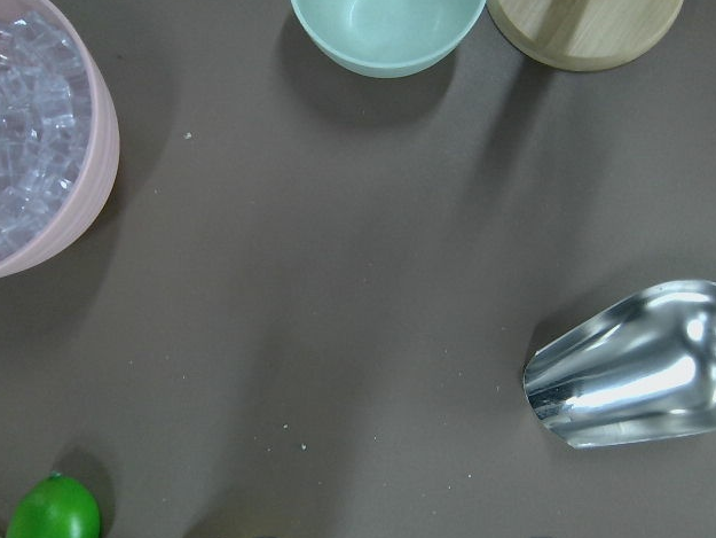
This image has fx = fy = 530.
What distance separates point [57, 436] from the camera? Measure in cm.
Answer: 38.6
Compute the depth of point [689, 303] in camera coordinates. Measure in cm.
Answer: 34.9
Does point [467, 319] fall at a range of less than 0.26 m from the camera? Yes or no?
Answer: No.
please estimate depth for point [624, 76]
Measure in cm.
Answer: 39.2
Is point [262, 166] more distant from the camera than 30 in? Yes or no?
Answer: No.
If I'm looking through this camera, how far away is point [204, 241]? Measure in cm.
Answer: 39.4
